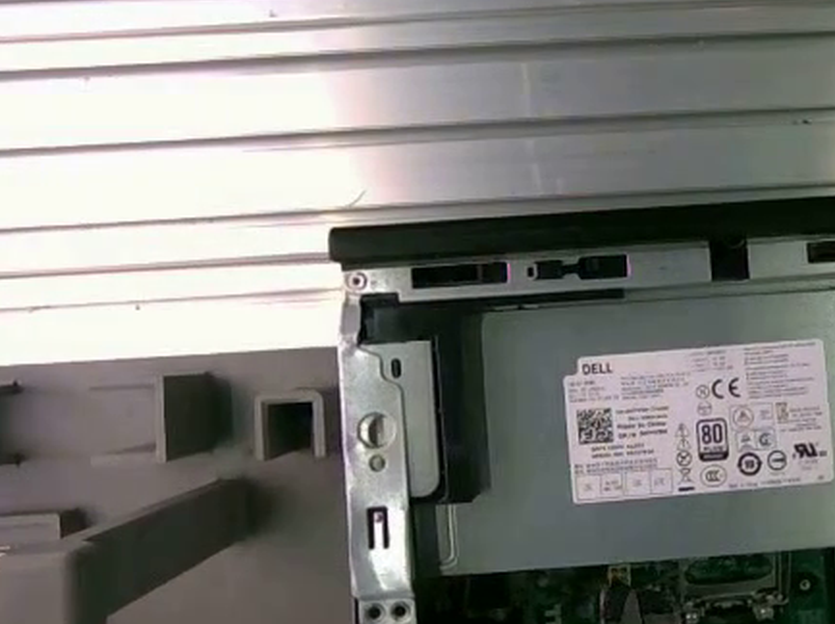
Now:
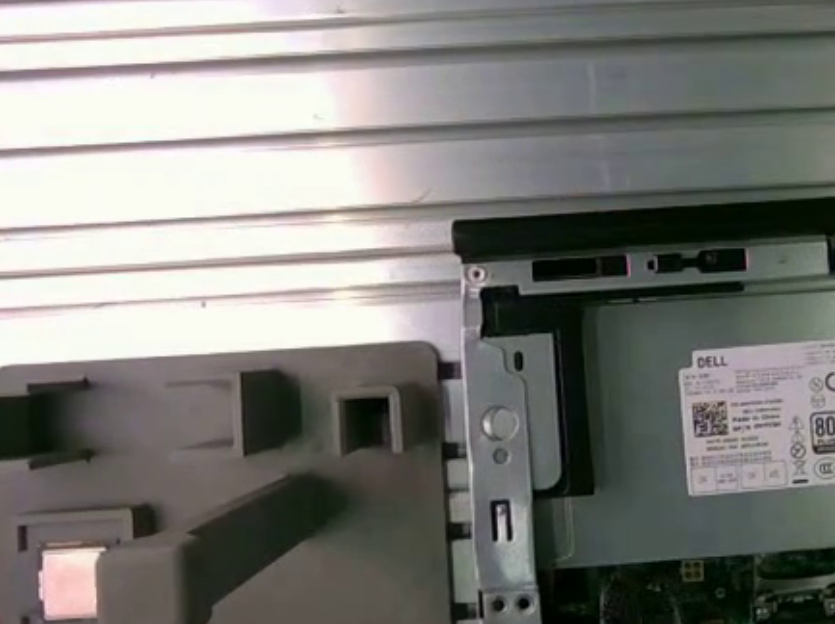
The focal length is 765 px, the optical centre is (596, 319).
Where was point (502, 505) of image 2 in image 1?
[379, 512]
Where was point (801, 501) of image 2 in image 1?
[688, 509]
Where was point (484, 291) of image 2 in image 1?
[364, 298]
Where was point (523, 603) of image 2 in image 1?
[399, 611]
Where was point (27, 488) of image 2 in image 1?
out of view
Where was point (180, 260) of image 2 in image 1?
[113, 264]
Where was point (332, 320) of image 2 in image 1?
[265, 324]
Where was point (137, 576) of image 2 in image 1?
[27, 582]
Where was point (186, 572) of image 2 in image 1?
[76, 579]
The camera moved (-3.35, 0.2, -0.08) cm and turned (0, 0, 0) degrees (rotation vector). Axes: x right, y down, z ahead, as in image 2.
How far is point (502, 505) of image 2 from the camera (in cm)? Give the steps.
Match in image 1: (379, 512)
Lens distortion: small
Without the rotation = (379, 512) rotated by (0, 0, 0) degrees = (379, 512)
Shift in x = 379 - 502 = -123 px
Pixels from centre = 379 - 596 = -217 px
Depth = (focal length * move right - pixels from centre * move ahead) / shift = (765 * (-3.35) - (-217) * (-0.08)) / (-123) = (-2562.75 - 17.36) / (-123) = -2580.11 / (-123) = 21.0 cm
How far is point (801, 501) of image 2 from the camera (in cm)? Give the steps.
Match in image 1: (688, 509)
Lens distortion: small
Without the rotation = (688, 509) rotated by (0, 0, 0) degrees = (688, 509)
Shift in x = 688 - 801 = -113 px
Pixels from centre = 688 - 596 = 92 px
Depth = (focal length * move right - pixels from centre * move ahead) / shift = (765 * (-3.35) - 92 * (-0.08)) / (-113) = (-2562.75 - (-7.36)) / (-113) = -2555.39 / (-113) = 22.6 cm
